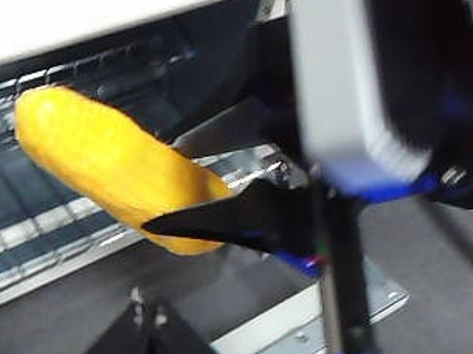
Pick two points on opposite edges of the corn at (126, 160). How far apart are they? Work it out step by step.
Physical size ≈ 3.6 cm
Endpoints: (98, 203), (144, 133)
Apparent size = √((144 - 98)² + (203 - 133)²) = 84 px
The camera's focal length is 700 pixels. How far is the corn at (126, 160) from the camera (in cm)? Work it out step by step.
Depth = focal length × physical size / apparent size = 700 × 3.6 / 84 = 30.0 cm
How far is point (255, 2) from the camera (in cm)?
46.7
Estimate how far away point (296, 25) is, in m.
0.213
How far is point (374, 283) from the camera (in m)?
0.466
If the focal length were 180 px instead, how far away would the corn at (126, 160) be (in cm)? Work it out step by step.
Depth = focal length × physical size / apparent size = 180 × 3.6 / 84 = 7.7 cm
